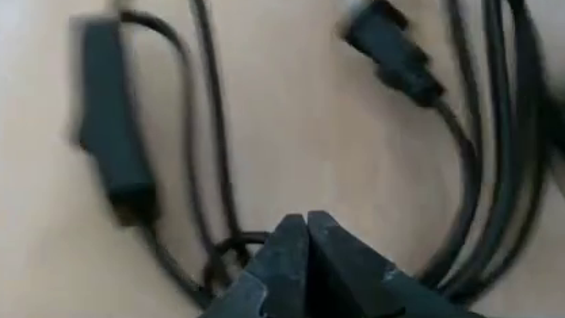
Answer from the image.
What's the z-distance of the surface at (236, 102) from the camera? 164 millimeters
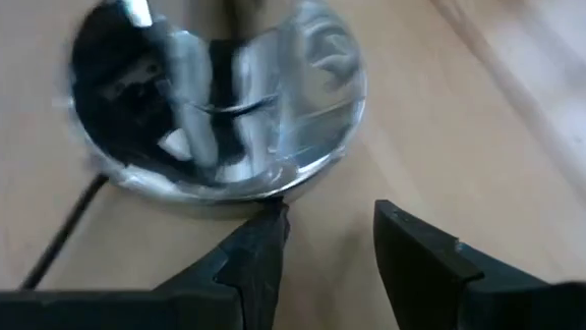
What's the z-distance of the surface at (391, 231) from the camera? 88 millimeters
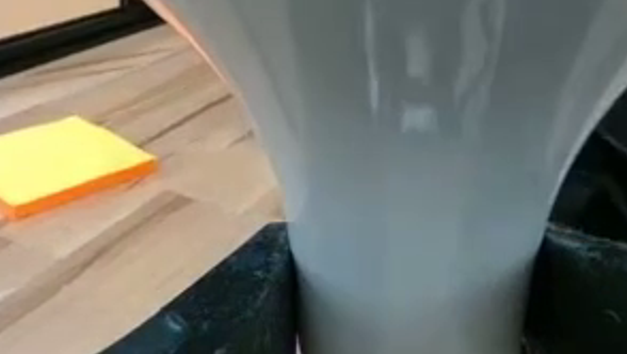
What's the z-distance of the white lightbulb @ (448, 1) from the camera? 59 millimeters
